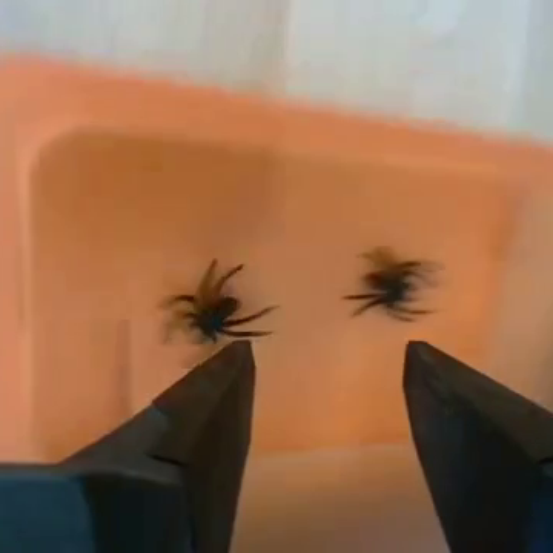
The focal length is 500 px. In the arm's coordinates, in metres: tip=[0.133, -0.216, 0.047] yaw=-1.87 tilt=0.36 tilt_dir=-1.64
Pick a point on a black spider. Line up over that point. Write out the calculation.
Black spider: at (397, 275)
Going straight down, the gripper lands at: (250, 287)
Offset right in the picture ≈ 0.058 m
Offset up in the picture ≈ -0.001 m
Picture right, in the arm's axes = (cos(yaw), sin(yaw)) = (cos(-1.87), sin(-1.87)) = (-0.295, -0.956)
Picture up, in the arm's axes = (-sin(yaw), cos(yaw)) = (0.956, -0.295)
Move = offset right × picture right + offset up × picture up = 0.058 × (-0.295, -0.956) + (-0.001) × (0.956, -0.295) = (-0.018, -0.055) m
New position = tip + move = (0.133, -0.216) + (-0.018, -0.055) = (0.115, -0.271) m
Length of the move = √((-0.018)² + (-0.055)²) = 0.058 m
Already lined up (within 0.02 m)? 0.058 ≥ 0.02, so no
